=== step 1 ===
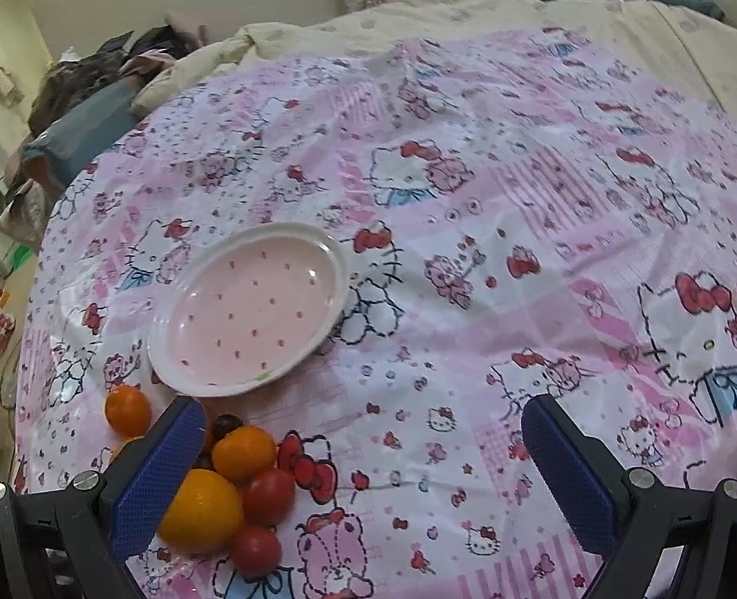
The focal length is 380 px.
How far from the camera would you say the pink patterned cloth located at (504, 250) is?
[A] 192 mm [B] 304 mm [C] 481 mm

[B]

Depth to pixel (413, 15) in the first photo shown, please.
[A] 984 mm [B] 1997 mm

[A]

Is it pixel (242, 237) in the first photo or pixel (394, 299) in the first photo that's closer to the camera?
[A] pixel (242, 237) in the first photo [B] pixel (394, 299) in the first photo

[B]

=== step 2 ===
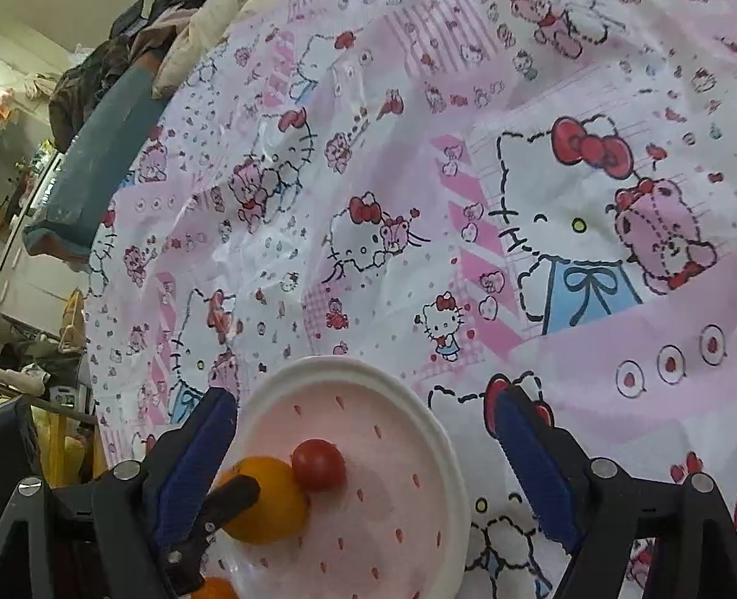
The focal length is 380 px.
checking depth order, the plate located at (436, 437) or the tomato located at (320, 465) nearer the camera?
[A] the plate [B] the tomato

[A]

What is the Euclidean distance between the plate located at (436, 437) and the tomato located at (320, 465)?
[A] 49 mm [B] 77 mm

[B]

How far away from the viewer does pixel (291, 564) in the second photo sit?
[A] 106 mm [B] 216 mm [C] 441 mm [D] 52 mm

[B]

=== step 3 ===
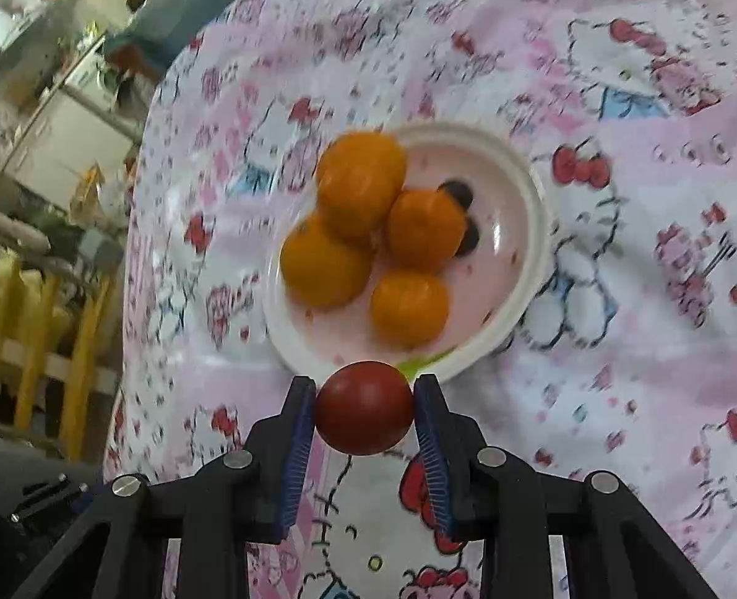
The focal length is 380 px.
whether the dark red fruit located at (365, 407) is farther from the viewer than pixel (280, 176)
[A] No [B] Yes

[A]

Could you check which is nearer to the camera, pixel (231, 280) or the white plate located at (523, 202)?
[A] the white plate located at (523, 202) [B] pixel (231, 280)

[A]

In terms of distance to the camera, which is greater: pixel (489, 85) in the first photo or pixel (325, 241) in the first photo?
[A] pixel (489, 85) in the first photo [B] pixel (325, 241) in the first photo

[A]

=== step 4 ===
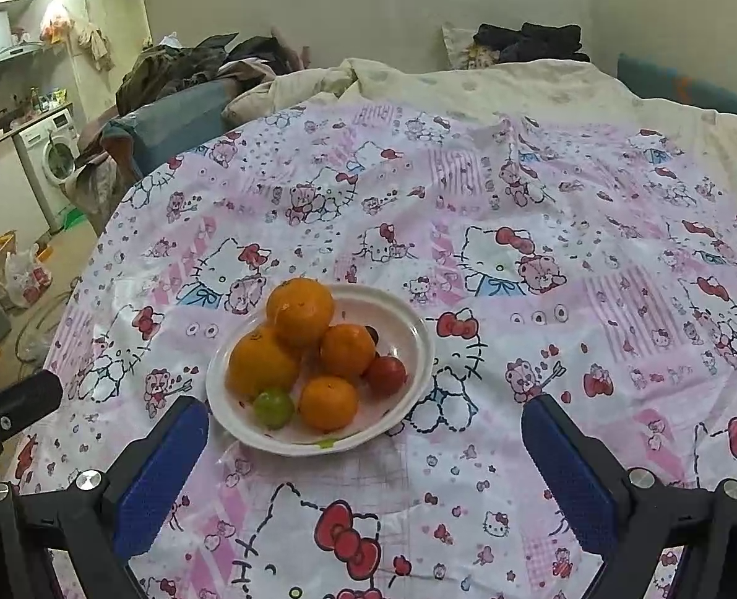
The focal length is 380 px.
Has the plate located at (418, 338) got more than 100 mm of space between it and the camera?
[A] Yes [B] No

[A]

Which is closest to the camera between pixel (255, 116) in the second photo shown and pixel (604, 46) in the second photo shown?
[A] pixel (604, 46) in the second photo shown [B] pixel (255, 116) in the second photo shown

[A]

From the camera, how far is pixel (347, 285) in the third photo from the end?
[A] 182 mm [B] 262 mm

[B]

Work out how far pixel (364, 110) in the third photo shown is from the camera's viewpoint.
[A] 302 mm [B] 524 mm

[A]

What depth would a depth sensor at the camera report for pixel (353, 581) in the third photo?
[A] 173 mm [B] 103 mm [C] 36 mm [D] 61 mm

[A]

